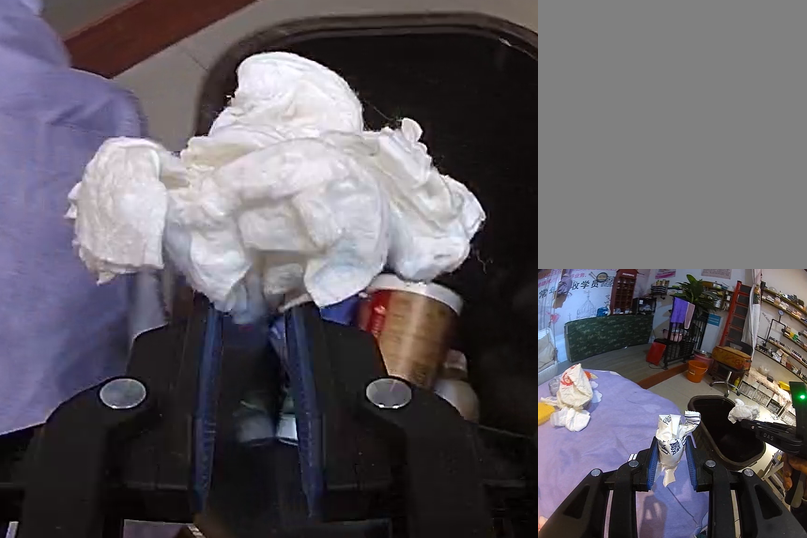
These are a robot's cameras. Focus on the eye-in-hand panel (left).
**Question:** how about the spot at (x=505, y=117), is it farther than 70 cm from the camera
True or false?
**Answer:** False.

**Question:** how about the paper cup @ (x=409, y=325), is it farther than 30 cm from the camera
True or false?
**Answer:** True.

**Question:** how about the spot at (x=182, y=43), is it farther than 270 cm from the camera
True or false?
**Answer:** False.

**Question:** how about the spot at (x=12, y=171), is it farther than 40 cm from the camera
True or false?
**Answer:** False.

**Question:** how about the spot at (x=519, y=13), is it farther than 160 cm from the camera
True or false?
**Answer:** False.

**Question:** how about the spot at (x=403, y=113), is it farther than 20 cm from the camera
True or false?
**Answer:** True.

